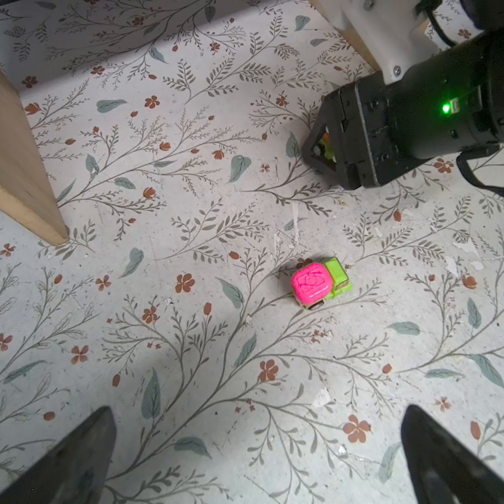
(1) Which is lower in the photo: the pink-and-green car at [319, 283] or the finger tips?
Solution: the finger tips
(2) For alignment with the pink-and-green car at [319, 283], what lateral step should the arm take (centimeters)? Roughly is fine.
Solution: 5 cm to the right
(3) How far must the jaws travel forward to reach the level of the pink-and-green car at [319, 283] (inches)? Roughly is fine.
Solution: 5 in
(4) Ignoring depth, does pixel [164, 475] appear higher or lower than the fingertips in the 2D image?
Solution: lower
